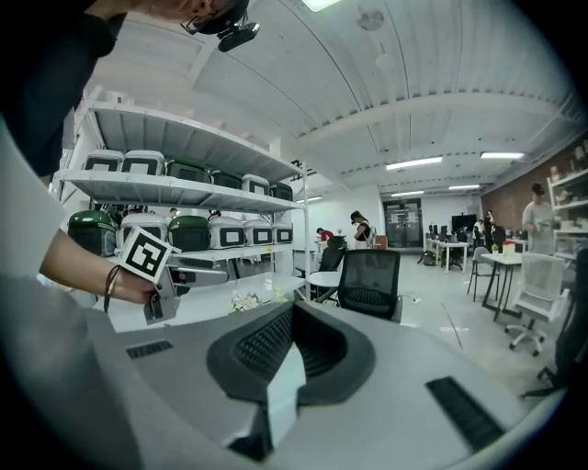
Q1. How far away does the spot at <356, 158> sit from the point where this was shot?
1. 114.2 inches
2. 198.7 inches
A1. 1

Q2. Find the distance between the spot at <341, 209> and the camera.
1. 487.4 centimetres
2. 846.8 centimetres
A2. 1

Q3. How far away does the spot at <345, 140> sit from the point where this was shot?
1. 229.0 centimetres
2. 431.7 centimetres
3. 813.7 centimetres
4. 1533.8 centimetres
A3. 1

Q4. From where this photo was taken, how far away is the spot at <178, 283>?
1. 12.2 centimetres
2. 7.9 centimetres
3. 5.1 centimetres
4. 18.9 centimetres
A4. 4

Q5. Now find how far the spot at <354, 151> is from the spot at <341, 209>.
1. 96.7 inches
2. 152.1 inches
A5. 1

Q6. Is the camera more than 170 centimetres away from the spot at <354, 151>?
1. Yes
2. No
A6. 1

